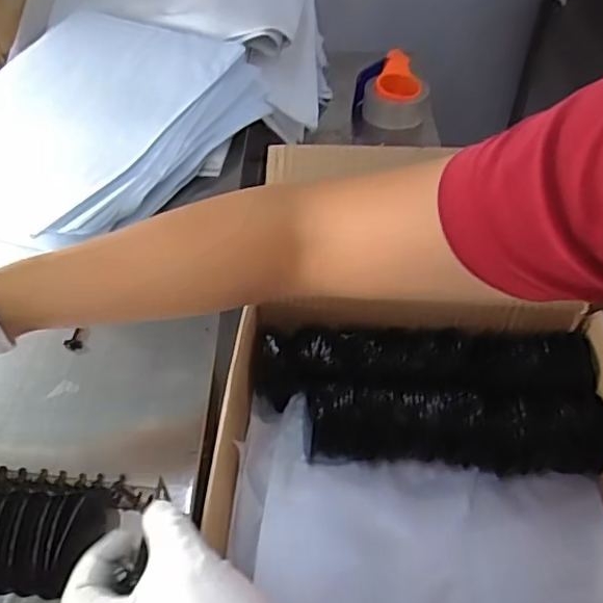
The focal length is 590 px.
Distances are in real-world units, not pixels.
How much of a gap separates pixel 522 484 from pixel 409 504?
9.4cm

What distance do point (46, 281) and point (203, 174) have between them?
1.210 feet

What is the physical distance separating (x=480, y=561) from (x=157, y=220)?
31.8cm

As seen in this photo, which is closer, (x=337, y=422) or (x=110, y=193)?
(x=337, y=422)

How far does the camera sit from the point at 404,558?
40.8 cm

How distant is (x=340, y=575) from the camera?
40.2cm

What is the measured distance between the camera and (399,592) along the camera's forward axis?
1.299 feet

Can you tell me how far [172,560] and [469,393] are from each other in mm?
293

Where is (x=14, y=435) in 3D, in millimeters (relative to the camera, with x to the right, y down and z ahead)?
(-254, 118, 503)

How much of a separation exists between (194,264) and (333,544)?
0.220 metres

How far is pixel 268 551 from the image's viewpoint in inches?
16.21

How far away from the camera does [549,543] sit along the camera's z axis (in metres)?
0.413

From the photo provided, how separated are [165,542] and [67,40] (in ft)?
2.423

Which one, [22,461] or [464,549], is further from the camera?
[22,461]

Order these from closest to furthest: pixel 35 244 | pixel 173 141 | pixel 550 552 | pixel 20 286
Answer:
pixel 20 286 → pixel 550 552 → pixel 35 244 → pixel 173 141

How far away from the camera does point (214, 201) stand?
0.391 metres

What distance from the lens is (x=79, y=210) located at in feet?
1.923

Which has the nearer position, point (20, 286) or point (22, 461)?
point (20, 286)

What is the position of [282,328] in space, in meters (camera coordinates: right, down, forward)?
(-0.017, 0.024, 0.520)

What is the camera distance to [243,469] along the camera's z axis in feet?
1.386

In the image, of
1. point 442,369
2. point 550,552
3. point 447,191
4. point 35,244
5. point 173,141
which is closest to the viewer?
point 447,191

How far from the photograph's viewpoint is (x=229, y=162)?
2.392 ft

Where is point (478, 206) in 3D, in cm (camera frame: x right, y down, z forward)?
(8.5, -4.6, 29.5)
